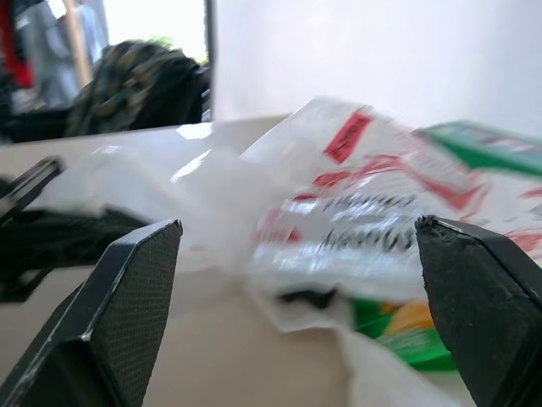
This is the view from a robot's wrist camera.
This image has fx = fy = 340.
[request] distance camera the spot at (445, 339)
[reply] Depth: 83 mm.
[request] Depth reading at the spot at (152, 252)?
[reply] 80 mm, roughly.
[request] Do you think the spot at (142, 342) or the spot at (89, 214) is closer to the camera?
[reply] The spot at (142, 342).
